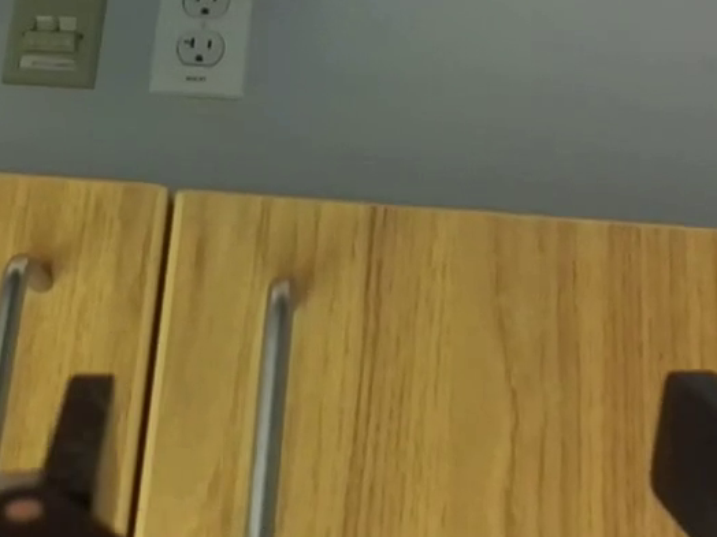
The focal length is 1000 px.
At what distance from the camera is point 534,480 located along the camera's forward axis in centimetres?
30.0

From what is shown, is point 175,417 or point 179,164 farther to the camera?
point 179,164

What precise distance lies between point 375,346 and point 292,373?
26 millimetres

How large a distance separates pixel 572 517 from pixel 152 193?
0.16 metres

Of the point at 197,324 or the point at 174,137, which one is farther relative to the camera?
the point at 174,137

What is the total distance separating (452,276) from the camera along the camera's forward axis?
0.32 metres

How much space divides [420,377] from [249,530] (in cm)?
6.8

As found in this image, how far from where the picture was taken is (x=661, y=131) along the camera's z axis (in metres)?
0.73

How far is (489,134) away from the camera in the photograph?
727mm

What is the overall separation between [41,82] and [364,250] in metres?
0.49

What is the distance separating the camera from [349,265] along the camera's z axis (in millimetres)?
314

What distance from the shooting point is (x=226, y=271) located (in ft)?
1.02

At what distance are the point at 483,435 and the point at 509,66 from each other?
0.48m

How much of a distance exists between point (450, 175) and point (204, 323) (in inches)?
17.11

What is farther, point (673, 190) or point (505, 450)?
point (673, 190)

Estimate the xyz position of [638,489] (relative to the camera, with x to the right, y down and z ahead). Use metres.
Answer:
(0.077, 0.063, 0.302)

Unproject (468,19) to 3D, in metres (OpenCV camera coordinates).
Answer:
(0.076, -0.179, 0.749)

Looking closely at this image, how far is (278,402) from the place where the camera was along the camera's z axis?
29.9cm

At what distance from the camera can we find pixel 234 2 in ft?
2.44

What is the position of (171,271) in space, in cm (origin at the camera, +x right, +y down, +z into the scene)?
(-5.9, 0.1, 31.0)

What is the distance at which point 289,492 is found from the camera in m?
0.29
